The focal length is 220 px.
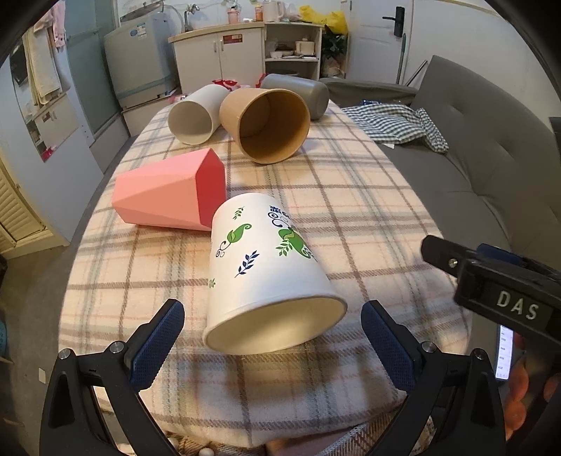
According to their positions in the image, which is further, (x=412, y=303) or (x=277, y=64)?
(x=277, y=64)

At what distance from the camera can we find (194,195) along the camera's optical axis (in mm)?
136

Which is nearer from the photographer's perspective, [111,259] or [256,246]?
[256,246]

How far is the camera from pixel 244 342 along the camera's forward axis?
0.381 ft

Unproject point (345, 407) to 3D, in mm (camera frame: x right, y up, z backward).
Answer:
(45, -101, -96)

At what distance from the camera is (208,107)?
0.756ft

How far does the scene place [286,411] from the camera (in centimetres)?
9.8

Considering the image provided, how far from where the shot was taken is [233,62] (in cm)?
125.6

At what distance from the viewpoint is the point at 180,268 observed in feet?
0.520

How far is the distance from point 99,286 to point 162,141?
247mm

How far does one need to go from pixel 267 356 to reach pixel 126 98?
205.0cm

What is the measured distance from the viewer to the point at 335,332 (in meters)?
0.128

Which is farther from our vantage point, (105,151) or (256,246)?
(105,151)

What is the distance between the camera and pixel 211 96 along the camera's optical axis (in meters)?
0.242

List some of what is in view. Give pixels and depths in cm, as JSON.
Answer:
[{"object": "white cup", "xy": [196, 116], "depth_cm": 25.8}, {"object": "brown cup", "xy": [268, 125], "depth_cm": 27.3}, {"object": "grey cup", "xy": [313, 98], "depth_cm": 27.0}, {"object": "pink faceted cup", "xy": [168, 191], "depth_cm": 13.7}]

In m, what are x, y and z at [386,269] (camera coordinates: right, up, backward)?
(0.091, -0.023, -0.154)

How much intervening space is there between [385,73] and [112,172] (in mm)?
2043

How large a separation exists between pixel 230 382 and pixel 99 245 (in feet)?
0.612
